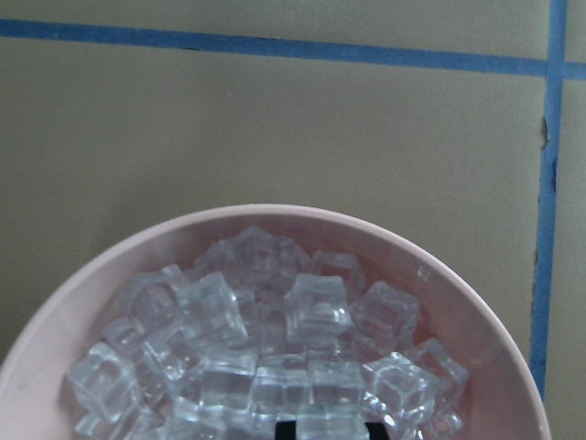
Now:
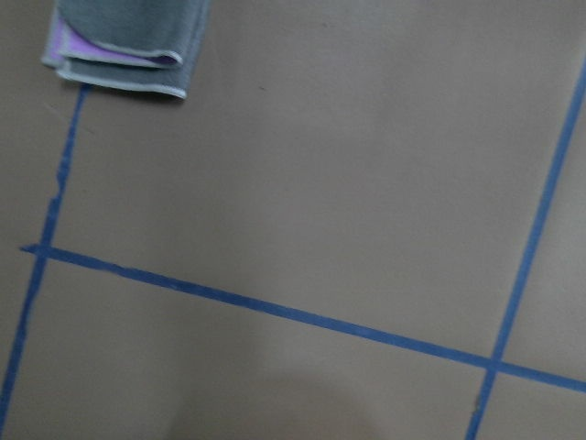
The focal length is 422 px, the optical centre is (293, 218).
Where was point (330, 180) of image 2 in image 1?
out of view
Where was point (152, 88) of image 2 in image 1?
out of view
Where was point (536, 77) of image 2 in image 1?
out of view
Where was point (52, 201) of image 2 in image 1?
out of view
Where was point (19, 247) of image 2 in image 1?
out of view
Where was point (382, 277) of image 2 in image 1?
out of view
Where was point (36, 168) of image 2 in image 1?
out of view
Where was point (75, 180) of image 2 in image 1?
out of view
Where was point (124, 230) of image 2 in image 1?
out of view
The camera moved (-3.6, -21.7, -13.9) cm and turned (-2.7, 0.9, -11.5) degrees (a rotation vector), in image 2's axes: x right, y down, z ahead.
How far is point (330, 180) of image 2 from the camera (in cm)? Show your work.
In image 1: out of view, so can't triangulate
Estimated depth ≈ 36.4 cm
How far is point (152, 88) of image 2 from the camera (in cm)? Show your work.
In image 1: out of view, so can't triangulate
Estimated depth ≈ 34.5 cm
